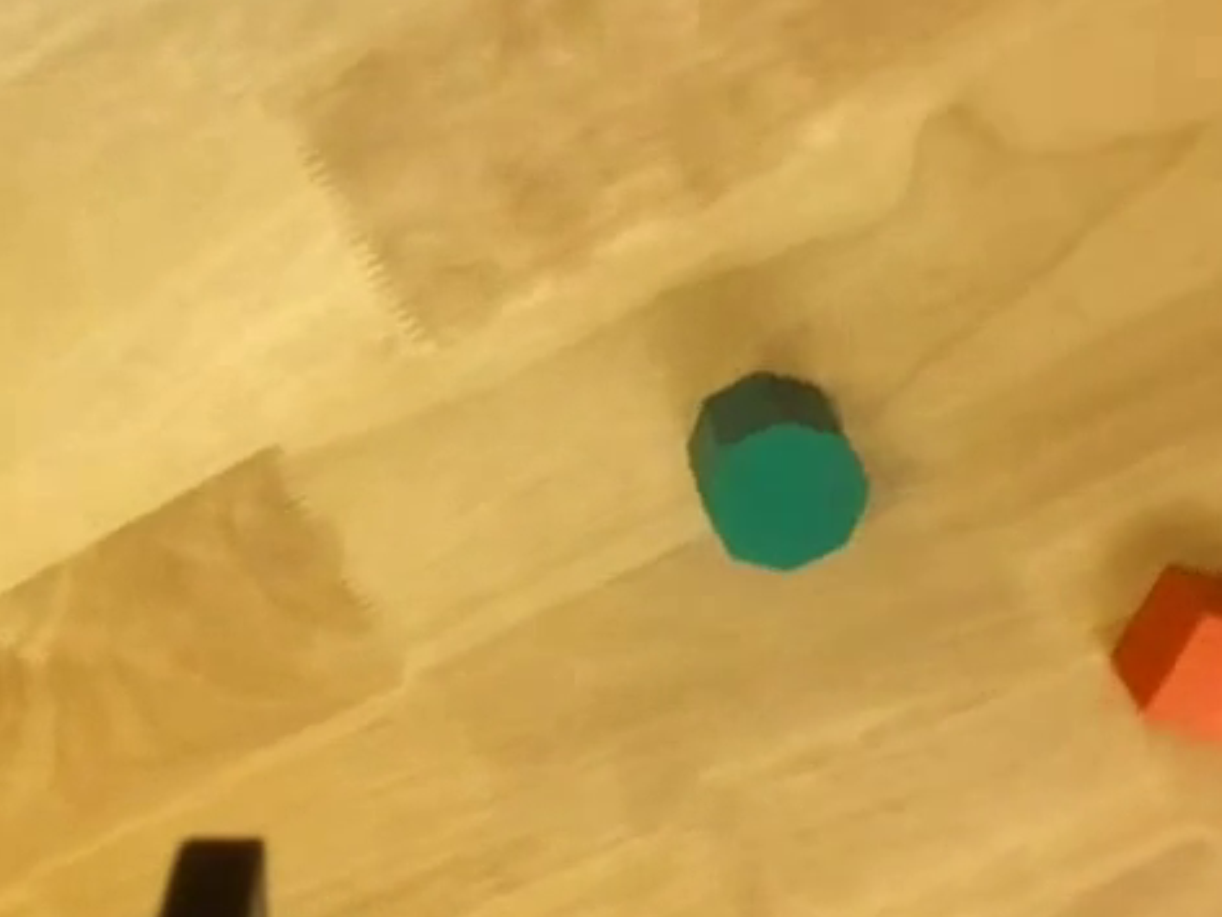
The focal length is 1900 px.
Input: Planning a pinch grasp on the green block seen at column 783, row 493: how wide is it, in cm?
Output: Maybe 3.7 cm.
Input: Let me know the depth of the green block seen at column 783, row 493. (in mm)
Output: Maybe 452 mm.
